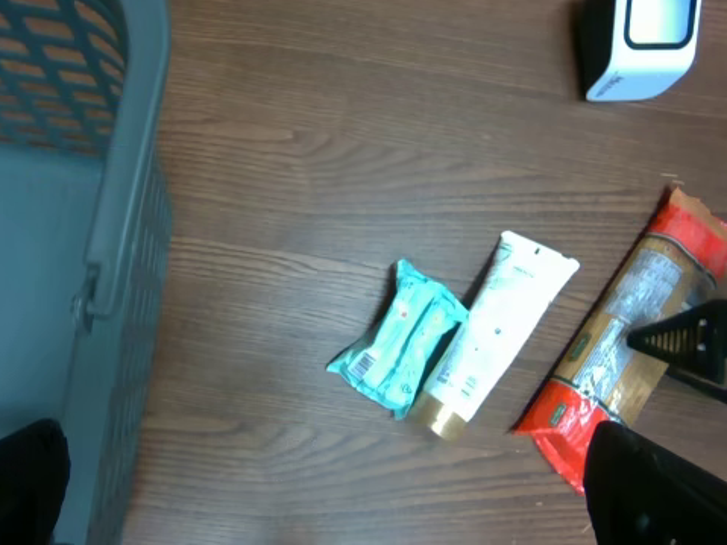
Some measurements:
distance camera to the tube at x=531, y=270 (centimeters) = 46
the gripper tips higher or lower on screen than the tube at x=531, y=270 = lower
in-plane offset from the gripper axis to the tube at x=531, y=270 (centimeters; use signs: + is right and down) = (+20, +13)
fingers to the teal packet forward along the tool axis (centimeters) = 29
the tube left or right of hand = right
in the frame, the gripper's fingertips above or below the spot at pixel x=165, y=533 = above
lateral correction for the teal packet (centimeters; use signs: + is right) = +5
